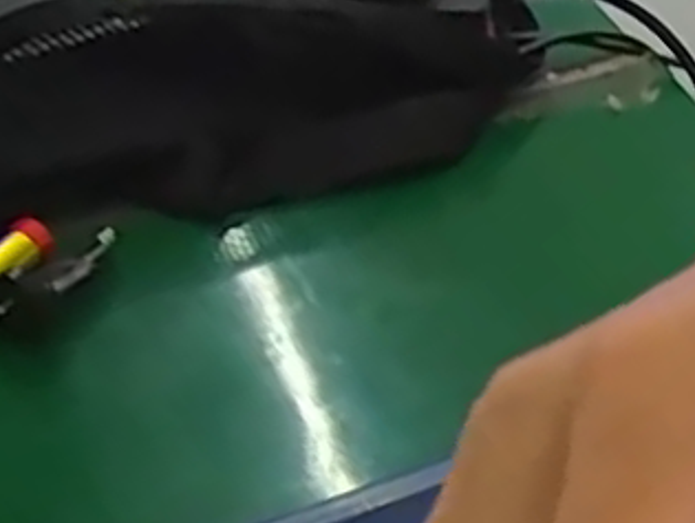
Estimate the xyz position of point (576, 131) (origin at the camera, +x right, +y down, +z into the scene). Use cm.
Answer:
(9.3, -5.3, 50.6)

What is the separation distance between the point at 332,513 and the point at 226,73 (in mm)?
208

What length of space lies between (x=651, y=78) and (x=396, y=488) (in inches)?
10.39

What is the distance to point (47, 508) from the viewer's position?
0.403 m

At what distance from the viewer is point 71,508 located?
40.2 centimetres

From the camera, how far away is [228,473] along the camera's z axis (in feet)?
1.296

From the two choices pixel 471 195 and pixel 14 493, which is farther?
pixel 471 195

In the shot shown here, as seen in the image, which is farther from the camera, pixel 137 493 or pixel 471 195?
pixel 471 195

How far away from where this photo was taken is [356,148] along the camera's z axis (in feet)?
1.610

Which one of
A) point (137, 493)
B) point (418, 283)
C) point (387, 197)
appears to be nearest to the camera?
point (137, 493)

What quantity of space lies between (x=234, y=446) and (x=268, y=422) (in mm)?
13

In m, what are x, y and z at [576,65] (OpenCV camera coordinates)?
(0.099, -0.085, 0.541)

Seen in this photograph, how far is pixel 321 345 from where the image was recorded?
16.80 inches

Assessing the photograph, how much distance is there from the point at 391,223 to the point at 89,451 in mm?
145

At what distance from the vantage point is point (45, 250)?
468 mm

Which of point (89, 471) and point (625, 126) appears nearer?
point (89, 471)

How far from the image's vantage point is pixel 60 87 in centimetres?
47.8

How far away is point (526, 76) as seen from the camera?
520 mm

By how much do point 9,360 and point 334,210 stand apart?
0.435 feet

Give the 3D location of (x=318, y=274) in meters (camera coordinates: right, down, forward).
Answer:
(-0.010, 0.005, 0.450)

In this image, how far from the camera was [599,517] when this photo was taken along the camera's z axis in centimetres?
15.7

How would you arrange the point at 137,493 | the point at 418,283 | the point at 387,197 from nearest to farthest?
the point at 137,493 → the point at 418,283 → the point at 387,197
